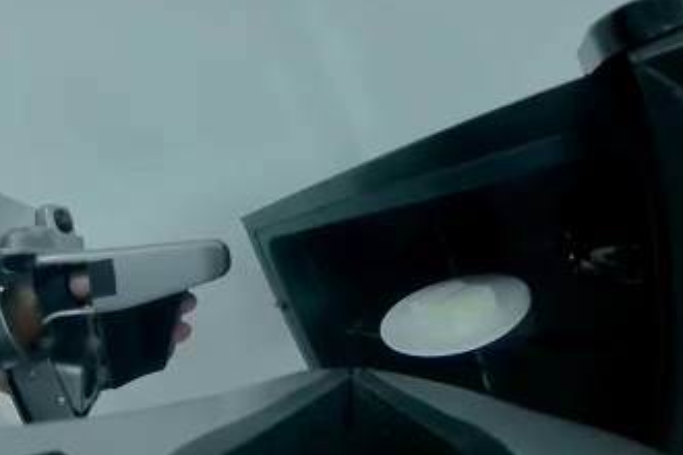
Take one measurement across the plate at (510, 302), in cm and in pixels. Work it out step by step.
Real size ≈ 14.5 cm
Edge pixels: (382, 332), (530, 300)
Apparent size = sqrt((530 - 382)^2 + (332 - 300)^2) = 151 px
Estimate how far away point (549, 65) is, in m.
0.482
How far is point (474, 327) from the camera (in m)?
0.263
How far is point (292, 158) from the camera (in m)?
0.799
